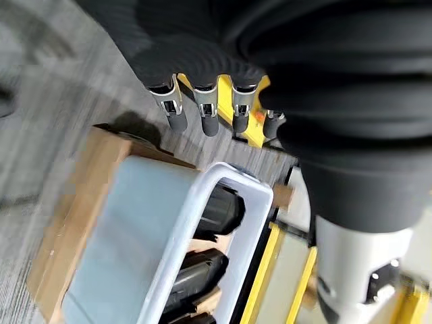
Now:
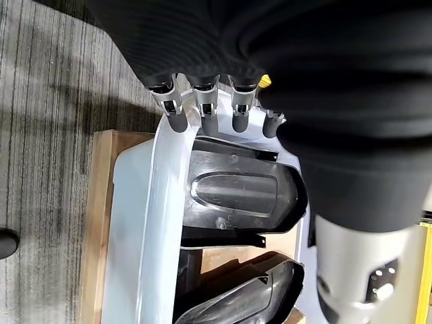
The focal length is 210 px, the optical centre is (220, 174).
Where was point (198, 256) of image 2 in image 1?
hidden
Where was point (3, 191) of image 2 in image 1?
out of view
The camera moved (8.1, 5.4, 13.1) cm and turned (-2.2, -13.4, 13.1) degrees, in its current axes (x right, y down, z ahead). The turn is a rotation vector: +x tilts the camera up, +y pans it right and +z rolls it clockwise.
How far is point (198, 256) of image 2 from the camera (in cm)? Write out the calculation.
Same point in image 1: hidden, so can't triangulate
Depth: about 28.9 cm
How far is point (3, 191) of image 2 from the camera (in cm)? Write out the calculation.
Same point in image 1: out of view, so can't triangulate
Depth: about 45.2 cm
